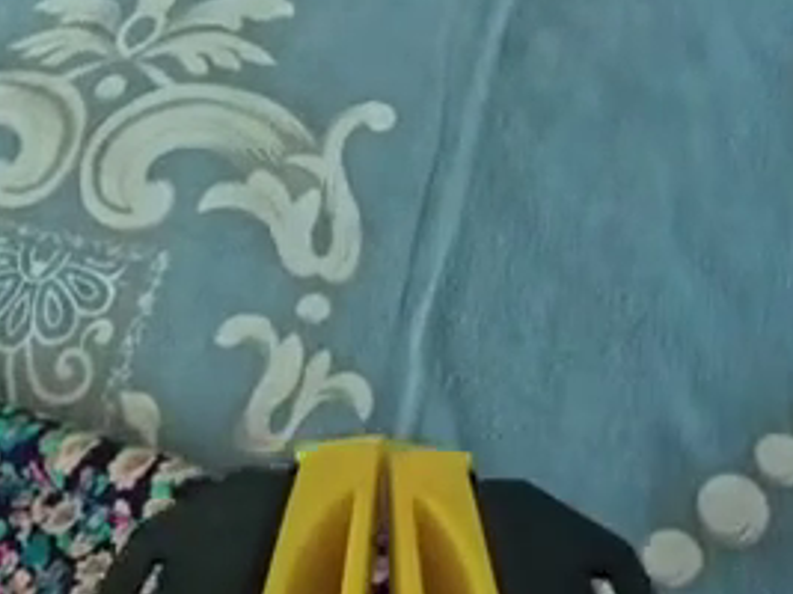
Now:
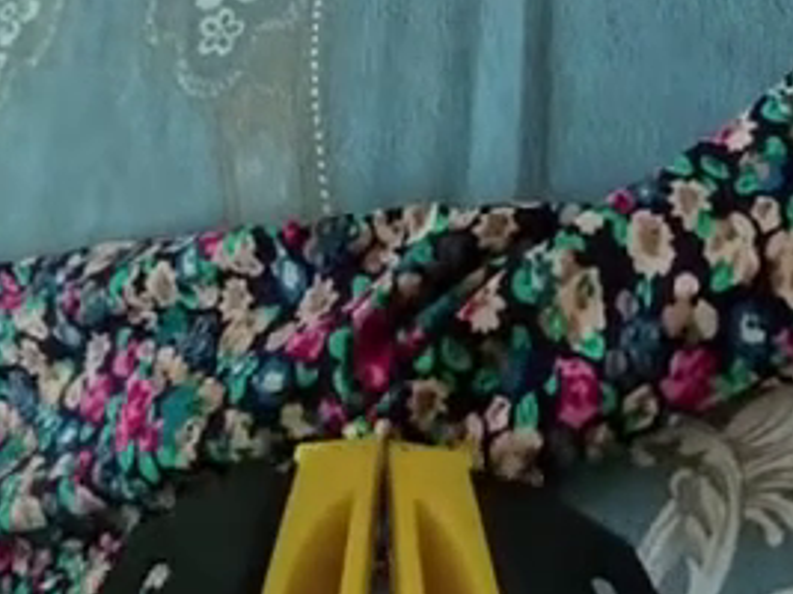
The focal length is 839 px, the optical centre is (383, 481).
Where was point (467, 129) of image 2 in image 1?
out of view
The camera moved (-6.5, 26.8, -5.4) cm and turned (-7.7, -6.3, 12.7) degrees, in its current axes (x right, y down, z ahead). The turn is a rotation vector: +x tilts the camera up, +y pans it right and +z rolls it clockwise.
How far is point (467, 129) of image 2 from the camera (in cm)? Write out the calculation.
Same point in image 1: out of view, so can't triangulate
Estimated depth: about 23.1 cm
